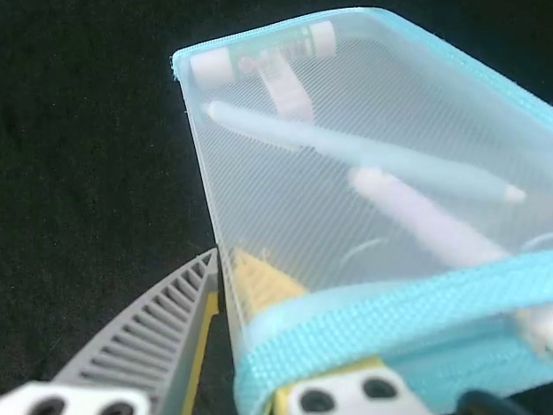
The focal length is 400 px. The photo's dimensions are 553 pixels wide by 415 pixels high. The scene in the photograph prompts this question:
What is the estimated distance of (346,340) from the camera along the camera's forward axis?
83 millimetres

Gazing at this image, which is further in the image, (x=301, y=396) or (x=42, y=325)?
(x=42, y=325)

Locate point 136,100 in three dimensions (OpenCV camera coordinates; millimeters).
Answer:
(-78, -60, 225)

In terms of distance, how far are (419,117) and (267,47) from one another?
0.304 feet

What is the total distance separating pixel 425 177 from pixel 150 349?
140 millimetres

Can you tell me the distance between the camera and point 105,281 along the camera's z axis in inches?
9.09

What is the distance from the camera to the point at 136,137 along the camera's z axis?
0.225 metres

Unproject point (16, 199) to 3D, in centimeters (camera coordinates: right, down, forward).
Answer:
(-15.1, -0.5, 23.1)

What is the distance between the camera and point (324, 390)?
0.242 feet

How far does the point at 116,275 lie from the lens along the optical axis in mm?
231

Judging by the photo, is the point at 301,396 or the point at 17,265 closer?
the point at 301,396

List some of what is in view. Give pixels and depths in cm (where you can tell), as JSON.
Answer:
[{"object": "white tube", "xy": [258, 58], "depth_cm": 22.8}, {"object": "light blue pen", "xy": [346, 143], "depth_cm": 19.8}, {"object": "white pen", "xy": [427, 223]}]

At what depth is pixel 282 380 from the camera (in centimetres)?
7.6

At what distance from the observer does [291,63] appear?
9.05 inches

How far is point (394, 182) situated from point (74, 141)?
177mm

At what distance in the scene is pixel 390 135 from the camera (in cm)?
19.8

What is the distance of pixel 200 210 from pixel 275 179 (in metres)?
0.066
